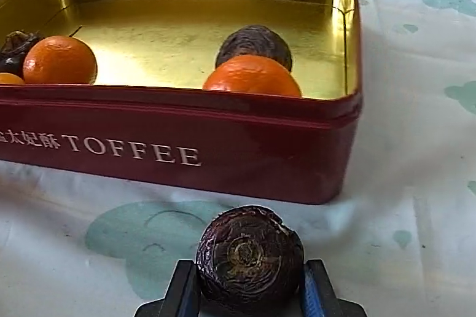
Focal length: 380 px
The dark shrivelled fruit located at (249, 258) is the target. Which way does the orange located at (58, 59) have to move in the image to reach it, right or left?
Right

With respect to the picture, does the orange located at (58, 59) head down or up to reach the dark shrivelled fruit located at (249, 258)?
Down

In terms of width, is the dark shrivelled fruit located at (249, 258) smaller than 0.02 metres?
No

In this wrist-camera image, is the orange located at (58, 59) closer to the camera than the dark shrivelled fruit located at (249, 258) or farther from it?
Farther

